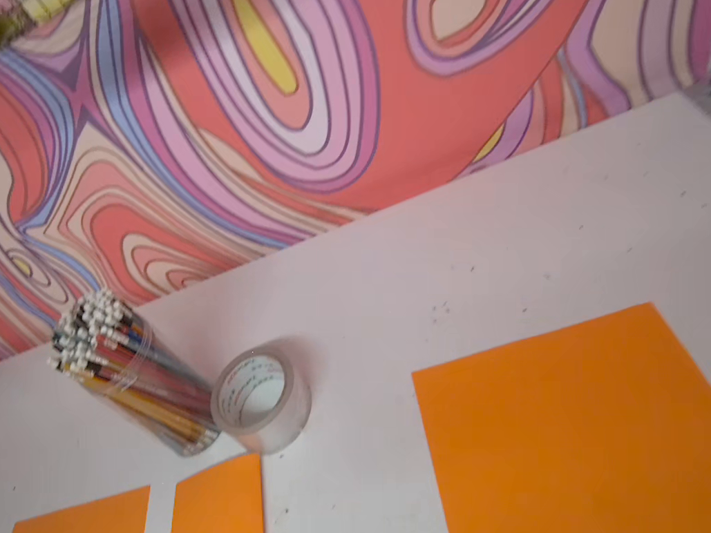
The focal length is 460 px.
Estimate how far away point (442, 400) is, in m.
0.44
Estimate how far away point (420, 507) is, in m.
0.39
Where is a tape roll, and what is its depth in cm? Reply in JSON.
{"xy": [259, 395], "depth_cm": 52.9}
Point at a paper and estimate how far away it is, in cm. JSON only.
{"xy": [217, 498], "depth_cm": 47.8}
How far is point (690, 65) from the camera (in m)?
0.53
